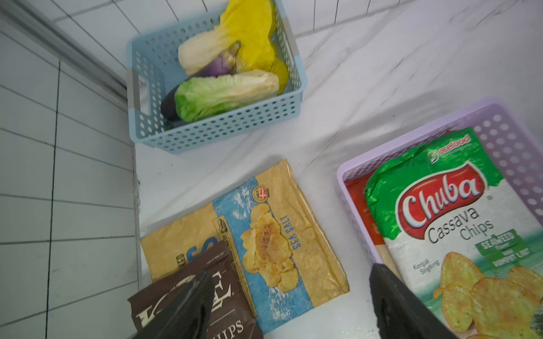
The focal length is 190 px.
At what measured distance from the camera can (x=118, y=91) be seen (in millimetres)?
433

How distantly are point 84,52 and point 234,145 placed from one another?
1.119 ft

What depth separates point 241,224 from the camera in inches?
12.78

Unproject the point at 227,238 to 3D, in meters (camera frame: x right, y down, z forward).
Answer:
(-0.090, 0.106, 0.319)

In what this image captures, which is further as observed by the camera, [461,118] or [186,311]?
[461,118]

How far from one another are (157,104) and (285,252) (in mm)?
371

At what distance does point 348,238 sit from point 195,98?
332 millimetres

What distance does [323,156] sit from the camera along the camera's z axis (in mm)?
353

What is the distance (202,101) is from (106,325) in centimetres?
38.9

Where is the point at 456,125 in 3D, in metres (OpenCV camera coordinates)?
(0.255, -0.062, 0.278)

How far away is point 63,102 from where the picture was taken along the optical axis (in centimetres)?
34.5

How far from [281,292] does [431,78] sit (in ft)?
1.50

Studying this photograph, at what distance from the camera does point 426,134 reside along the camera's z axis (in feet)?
0.87

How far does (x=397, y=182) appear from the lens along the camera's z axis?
0.887 ft

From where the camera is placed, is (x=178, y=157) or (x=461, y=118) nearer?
(x=461, y=118)

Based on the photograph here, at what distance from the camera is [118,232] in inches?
14.31

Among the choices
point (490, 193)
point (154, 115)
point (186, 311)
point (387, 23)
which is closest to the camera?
point (186, 311)

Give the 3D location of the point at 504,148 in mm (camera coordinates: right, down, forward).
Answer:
(303, -29, 258)

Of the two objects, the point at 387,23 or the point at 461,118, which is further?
the point at 387,23

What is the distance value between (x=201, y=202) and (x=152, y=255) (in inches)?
4.34

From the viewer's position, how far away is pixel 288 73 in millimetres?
368

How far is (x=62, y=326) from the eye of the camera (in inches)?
11.20

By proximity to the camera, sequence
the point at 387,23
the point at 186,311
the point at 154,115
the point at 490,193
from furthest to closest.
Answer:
the point at 387,23
the point at 154,115
the point at 490,193
the point at 186,311
